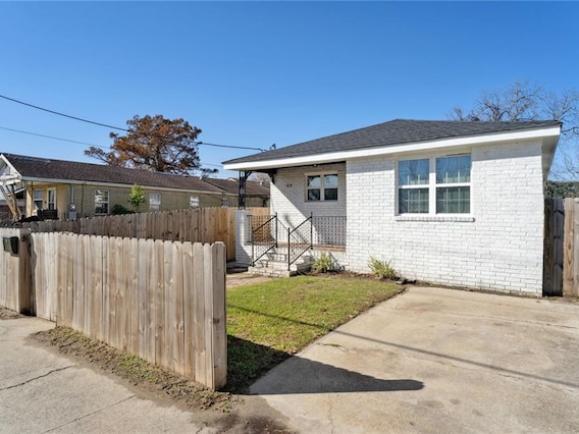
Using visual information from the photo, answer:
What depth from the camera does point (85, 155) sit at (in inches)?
1536

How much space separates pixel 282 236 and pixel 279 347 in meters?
8.71

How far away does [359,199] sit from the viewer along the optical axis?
30.5ft

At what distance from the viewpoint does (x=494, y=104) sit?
27410mm

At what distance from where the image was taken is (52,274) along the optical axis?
502cm

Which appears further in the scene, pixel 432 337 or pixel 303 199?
pixel 303 199

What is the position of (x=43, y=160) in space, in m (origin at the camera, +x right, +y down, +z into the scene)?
(-16.05, -3.68, 22.02)

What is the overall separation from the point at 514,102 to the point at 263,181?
27826mm

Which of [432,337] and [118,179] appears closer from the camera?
[432,337]

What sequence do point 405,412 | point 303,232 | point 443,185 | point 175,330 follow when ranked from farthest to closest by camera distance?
point 303,232
point 443,185
point 175,330
point 405,412

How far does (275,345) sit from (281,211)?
872cm

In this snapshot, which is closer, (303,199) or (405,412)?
(405,412)

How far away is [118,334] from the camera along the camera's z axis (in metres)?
3.90

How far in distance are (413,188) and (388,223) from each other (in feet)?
3.45

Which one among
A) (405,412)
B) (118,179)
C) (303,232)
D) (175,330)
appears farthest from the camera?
(118,179)

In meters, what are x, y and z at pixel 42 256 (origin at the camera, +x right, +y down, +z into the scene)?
(-3.84, 0.61, 5.25)

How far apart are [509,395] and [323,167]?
944 cm

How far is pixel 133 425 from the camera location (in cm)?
253

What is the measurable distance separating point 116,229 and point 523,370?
904cm

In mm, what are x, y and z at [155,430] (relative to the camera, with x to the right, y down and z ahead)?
(-972, 1547, 2460)

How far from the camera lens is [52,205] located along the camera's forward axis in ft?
71.5

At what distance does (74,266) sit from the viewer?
4.60 m

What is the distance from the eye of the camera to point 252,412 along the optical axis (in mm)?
2710
